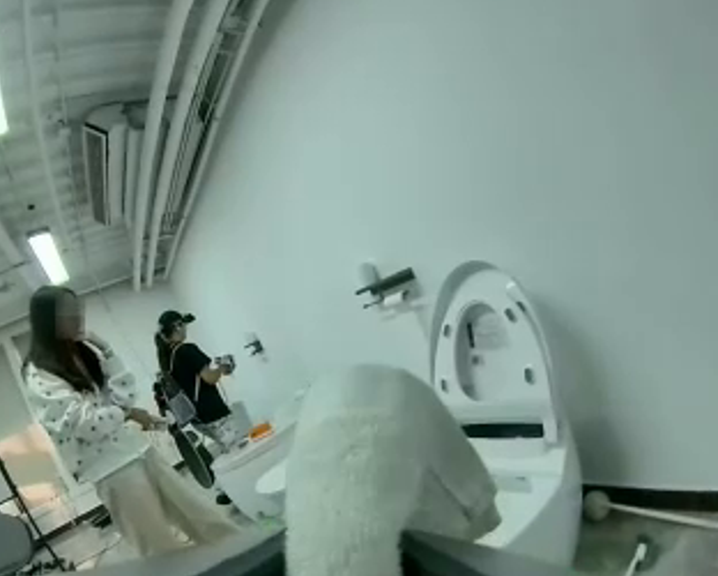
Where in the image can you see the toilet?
[516,397]

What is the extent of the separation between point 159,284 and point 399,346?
13.570 feet

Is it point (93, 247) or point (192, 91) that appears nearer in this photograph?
point (192, 91)

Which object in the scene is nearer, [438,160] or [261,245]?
[438,160]

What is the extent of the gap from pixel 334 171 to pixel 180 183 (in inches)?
73.79

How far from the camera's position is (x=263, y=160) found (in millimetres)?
2018

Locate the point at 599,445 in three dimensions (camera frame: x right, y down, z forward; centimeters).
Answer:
(85.0, 51.0, 99.4)

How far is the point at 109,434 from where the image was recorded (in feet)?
3.056

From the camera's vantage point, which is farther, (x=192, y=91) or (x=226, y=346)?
(x=226, y=346)

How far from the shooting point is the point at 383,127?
136.1 centimetres

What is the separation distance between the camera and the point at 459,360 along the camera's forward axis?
109.0cm

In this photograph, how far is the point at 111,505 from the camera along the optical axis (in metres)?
0.866

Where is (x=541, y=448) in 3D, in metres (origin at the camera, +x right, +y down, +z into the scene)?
(0.511, 0.419, 0.827)

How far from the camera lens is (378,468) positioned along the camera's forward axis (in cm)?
8.5

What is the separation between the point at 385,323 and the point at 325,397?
5.099ft

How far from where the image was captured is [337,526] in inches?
2.98

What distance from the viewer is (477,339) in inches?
43.01

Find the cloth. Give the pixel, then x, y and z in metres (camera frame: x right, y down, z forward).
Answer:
(355, 537), at (0.000, 0.064, 0.075)

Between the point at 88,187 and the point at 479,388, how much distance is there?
9.830 feet
